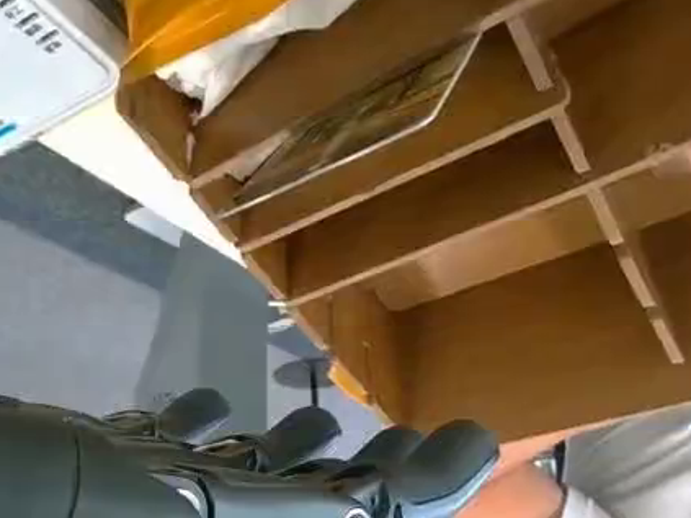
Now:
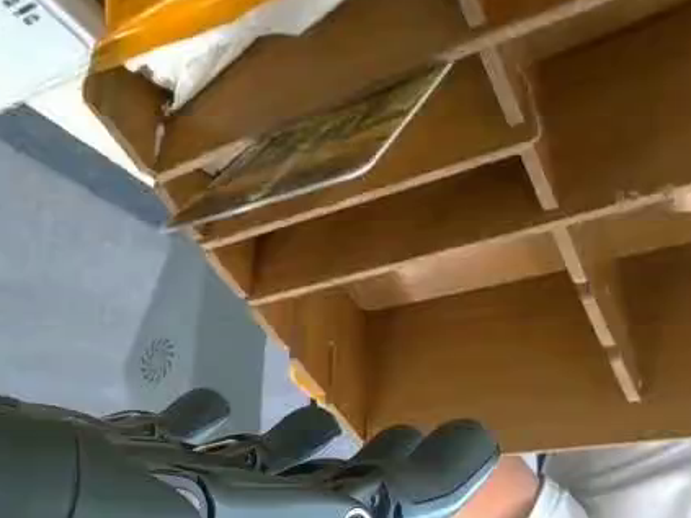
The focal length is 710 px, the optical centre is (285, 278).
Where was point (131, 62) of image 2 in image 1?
[161, 71]
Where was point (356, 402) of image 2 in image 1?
[395, 402]
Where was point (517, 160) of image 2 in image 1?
[547, 125]
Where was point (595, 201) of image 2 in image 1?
[626, 159]
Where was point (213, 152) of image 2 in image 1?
[245, 153]
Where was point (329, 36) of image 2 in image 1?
[355, 26]
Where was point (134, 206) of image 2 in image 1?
[121, 264]
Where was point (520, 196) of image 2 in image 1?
[548, 168]
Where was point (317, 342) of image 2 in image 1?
[353, 342]
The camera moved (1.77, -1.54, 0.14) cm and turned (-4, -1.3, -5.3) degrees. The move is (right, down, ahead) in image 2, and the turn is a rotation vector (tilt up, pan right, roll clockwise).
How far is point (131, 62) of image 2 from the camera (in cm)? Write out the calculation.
Same point in image 1: (161, 71)
Lens distortion: small
With the camera's turn undone = (161, 71) rotated by (4, 1.3, 5.3) degrees = (197, 7)
Shift in x = 197 - 131 = 66 px
Pixels from centre = 197 - 285 = -88 px
Depth = (focal length · move right - pixels from centre · move ahead) / shift = (710 · 1.77 - (-88) · 0.14) / 66 = (1256.7 - (-12.32)) / 66 = 1269.02 / 66 = 19.2 cm
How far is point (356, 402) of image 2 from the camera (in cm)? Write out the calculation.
Same point in image 1: (395, 402)
Lens distortion: small
With the camera's turn undone = (395, 402) rotated by (4, 1.3, 5.3) degrees = (401, 362)
Shift in x = 401 - 356 = 45 px
Pixels from centre = 401 - 285 = 116 px
Depth = (focal length · move right - pixels from centre · move ahead) / shift = (710 · 1.77 - 116 · 0.14) / 45 = (1256.7 - 16.24) / 45 = 1240.46 / 45 = 27.6 cm
